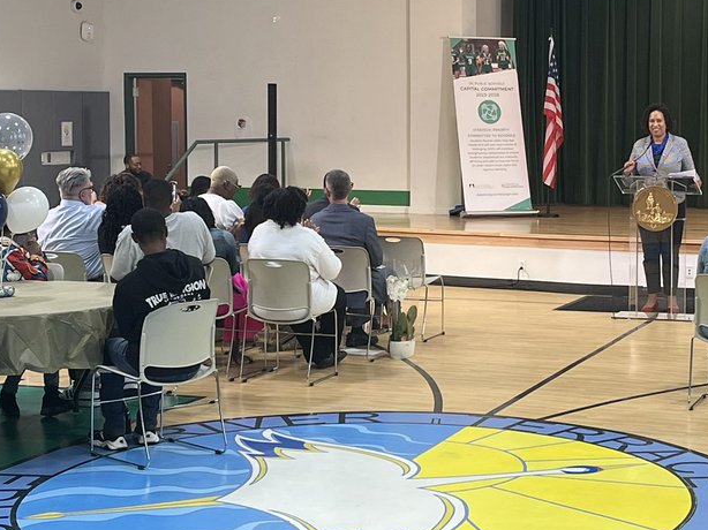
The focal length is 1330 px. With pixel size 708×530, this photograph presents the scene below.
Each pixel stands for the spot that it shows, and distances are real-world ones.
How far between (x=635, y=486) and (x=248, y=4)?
37.5 ft

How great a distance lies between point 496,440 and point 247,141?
9006 mm

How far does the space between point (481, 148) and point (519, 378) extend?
257 inches

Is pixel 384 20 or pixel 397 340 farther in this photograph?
pixel 384 20

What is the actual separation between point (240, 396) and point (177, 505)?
218cm

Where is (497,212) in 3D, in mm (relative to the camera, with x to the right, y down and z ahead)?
(1575, -575, 14553)

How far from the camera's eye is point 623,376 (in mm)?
8336

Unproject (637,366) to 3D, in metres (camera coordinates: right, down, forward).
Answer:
(1.85, 0.67, 8.63)

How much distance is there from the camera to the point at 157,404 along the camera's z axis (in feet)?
23.2

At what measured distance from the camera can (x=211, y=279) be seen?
8.20 m

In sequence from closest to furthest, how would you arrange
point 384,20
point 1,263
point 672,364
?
1. point 1,263
2. point 672,364
3. point 384,20

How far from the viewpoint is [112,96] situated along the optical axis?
17172 millimetres

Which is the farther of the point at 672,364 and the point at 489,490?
the point at 672,364

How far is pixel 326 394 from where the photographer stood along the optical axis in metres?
7.96

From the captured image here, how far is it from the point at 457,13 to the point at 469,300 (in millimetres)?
4363

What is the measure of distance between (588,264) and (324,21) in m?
5.16

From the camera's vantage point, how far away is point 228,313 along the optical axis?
8433 mm

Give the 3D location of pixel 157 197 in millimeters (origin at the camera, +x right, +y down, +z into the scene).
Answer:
(-1206, -420, 8372)

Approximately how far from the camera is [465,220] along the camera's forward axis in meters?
14.2

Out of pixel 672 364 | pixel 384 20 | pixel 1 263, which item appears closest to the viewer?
pixel 1 263

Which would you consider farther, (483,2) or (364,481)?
(483,2)

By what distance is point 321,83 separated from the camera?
15.9m

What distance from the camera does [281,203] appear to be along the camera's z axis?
8.17 metres
